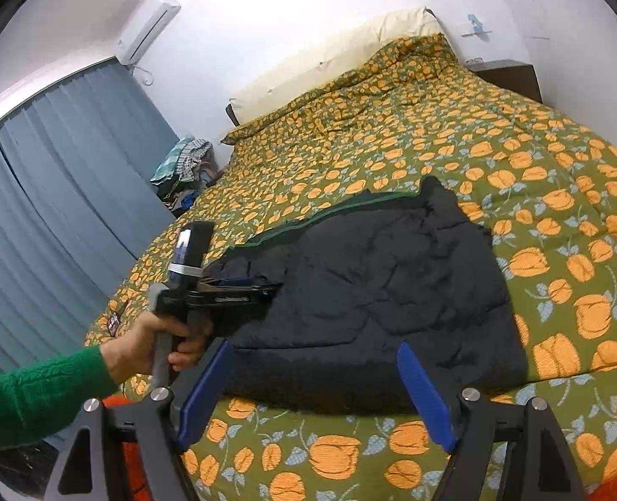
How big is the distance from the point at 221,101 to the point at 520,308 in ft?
7.820

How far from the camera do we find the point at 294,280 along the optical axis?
0.308 m

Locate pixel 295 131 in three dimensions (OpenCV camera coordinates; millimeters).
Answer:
(-79, -700, 1414)

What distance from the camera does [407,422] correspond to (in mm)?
173

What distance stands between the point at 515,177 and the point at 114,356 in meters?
0.596

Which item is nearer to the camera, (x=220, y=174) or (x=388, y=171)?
(x=388, y=171)

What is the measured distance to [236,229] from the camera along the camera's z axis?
2.429ft

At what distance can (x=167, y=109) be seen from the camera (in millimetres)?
2069

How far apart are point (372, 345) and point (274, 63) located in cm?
204.2

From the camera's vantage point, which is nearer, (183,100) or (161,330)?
(161,330)

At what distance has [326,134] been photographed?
44.73 inches

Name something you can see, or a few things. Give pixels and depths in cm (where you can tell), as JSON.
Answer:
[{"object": "black puffer jacket", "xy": [374, 285], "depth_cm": 23.8}, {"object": "pillow", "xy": [340, 56], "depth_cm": 129.6}, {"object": "dark nightstand", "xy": [506, 75]}, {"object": "bed", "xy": [553, 179]}]

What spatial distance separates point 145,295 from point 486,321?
3.295ft

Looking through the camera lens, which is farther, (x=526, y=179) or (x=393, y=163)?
(x=393, y=163)

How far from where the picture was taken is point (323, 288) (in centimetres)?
26.8

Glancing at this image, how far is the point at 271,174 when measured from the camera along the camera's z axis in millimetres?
1020

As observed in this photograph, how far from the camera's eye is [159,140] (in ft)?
6.924

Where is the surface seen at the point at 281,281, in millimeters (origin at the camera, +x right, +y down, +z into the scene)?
(-34, 39, 323)
